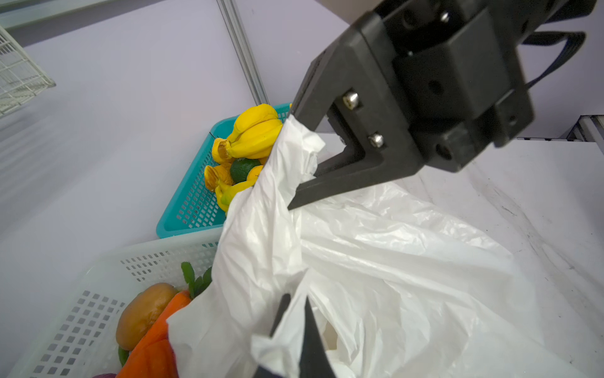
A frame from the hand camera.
Operator: To tow the white lattice basket at x=74, y=348 toward the nearer side edge of the picture, do you pull it right? Answer in JSON.
Robot: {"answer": "no"}
Operator: If this photo were flipped horizontally, which side would the white lattice basket at x=74, y=348 be on, left or right? Answer in JSON.
Robot: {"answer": "right"}
